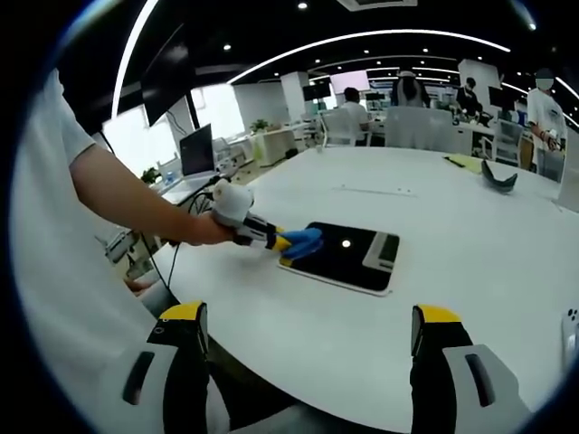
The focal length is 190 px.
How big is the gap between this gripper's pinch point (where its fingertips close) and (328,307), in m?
0.18

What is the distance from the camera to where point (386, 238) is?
383mm

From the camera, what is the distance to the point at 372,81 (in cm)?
503.4

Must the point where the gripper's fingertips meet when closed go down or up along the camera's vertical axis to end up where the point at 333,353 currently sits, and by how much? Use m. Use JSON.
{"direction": "down", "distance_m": 0.129}

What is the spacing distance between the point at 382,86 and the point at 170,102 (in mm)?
6927

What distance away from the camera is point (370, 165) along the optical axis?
0.79 meters

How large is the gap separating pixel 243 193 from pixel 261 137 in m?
3.95

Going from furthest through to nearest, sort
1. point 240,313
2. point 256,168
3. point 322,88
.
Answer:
point 256,168
point 322,88
point 240,313

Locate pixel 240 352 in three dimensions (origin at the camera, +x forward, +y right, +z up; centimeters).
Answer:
(23.9, -9.8, -20.8)

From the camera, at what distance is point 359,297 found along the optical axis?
28.8 cm

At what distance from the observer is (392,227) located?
1.361ft

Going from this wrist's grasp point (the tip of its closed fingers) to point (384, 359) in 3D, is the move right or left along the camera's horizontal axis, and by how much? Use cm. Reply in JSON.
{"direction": "right", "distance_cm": 10.0}

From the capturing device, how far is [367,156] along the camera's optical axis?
2.970ft

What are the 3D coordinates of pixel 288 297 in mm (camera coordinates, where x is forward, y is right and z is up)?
(320, -24, -136)

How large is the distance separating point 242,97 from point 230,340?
242.07 inches

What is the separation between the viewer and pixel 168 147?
3.34 metres

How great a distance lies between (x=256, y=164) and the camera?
14.256 ft

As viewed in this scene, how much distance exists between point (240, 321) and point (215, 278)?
0.14 m

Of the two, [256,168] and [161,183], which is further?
[256,168]

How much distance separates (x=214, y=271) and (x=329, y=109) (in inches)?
87.87

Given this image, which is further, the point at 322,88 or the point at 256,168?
the point at 256,168

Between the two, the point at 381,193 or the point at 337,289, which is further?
the point at 381,193

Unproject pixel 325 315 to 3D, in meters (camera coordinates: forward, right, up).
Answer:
(0.276, 0.037, -0.149)

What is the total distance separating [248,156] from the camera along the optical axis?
457.5 centimetres

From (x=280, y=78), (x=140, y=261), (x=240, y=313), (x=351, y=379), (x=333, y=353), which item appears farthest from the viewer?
(x=280, y=78)

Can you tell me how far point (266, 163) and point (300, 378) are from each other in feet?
13.97

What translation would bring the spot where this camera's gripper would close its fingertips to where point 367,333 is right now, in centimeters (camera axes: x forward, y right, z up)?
(10.4, 8.5, -10.8)
